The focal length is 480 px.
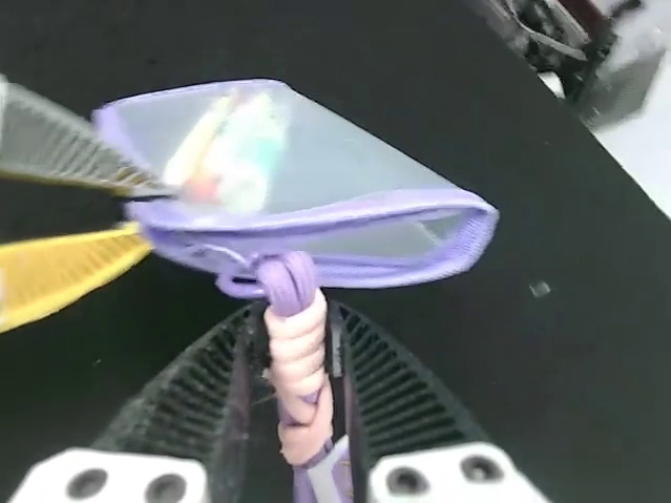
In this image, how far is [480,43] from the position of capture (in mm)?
425

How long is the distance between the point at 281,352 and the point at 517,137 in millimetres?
371

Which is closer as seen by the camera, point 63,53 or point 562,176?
point 63,53

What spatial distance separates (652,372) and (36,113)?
19.68 inches

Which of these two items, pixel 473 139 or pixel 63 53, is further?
pixel 473 139

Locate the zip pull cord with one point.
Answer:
(293, 356)

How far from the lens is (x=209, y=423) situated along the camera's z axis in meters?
0.089

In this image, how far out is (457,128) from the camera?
400 millimetres

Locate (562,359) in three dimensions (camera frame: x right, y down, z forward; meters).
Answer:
(0.187, 0.089, 0.399)

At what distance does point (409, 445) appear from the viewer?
8.7cm

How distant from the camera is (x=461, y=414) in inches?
3.59

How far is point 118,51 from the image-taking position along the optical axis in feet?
1.006

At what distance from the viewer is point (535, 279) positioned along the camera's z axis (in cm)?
40.3

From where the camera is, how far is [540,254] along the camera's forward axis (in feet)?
1.347

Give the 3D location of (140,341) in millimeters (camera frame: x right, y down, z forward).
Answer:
(-116, 53, 283)

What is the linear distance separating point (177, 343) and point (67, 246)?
0.488 feet

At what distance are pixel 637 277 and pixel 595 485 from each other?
189 millimetres

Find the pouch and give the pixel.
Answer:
(336, 187)

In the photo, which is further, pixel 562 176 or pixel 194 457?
pixel 562 176
